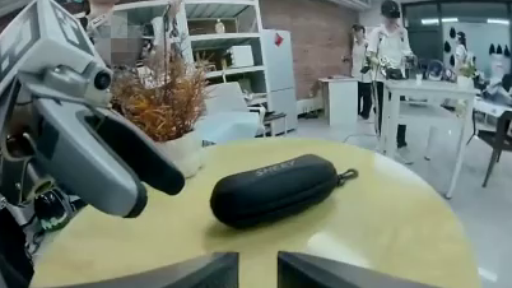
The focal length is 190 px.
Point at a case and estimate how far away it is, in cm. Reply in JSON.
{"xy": [273, 190], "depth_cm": 20.5}
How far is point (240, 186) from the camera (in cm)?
20.3
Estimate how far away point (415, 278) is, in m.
0.117
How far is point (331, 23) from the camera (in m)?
3.712
